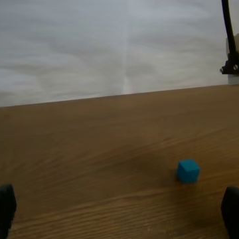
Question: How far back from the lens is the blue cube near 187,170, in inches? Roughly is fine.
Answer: 14

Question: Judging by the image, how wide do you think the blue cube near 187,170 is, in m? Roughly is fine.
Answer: 0.04

